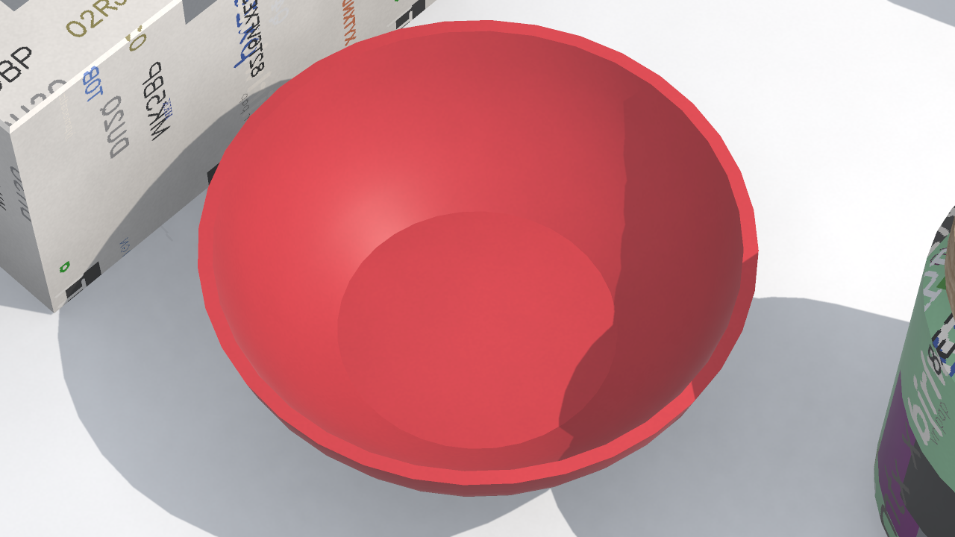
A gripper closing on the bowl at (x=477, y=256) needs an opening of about 11.2 cm.
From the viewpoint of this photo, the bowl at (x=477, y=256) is 56.0 cm away.
